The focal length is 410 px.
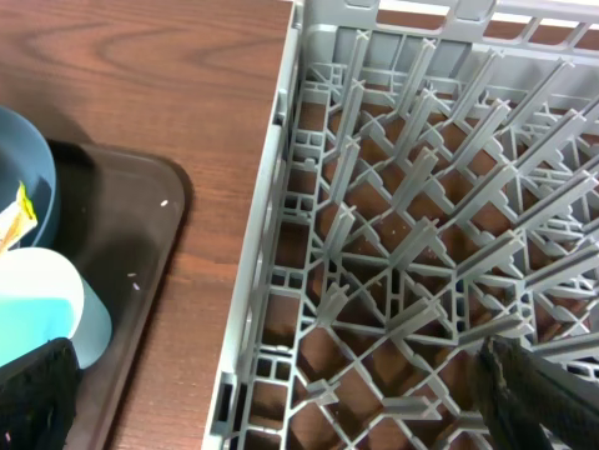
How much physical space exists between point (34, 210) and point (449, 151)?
375 mm

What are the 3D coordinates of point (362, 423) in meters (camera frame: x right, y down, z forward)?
(0.044, 0.140, 0.291)

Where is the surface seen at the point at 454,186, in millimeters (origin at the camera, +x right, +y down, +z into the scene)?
(137, -34, 369)

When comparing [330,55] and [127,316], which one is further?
[330,55]

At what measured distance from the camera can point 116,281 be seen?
0.32m

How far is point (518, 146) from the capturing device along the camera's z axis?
39.1 cm

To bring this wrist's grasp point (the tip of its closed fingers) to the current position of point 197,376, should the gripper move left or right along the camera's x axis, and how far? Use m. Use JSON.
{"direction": "left", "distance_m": 0.068}

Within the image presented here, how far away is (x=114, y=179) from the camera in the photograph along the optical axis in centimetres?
35.6

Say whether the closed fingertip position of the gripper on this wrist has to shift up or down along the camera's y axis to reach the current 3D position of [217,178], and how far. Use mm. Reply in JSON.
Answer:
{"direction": "up", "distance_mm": 77}

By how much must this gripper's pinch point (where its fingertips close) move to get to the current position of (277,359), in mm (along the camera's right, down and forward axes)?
(-9, 61, 194)

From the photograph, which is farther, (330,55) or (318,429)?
(330,55)

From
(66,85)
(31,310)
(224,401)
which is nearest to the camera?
(224,401)

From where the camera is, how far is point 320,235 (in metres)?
0.34

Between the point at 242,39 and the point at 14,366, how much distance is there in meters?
0.44

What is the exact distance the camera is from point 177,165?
37.0cm

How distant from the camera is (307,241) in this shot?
331 millimetres

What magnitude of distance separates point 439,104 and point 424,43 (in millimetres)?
57

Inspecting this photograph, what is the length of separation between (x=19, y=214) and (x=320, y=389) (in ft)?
0.87

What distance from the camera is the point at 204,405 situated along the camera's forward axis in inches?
11.37

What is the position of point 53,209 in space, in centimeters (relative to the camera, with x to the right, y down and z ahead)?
(-18.4, -1.2, 28.9)

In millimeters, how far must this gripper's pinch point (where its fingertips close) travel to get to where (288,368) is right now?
208

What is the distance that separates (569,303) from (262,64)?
355 millimetres

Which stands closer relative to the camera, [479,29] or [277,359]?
[277,359]

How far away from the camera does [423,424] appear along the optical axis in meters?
0.29

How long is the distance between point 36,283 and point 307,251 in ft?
0.64

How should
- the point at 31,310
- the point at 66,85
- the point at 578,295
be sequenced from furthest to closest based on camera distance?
the point at 66,85
the point at 578,295
the point at 31,310

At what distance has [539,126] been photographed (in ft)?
1.30
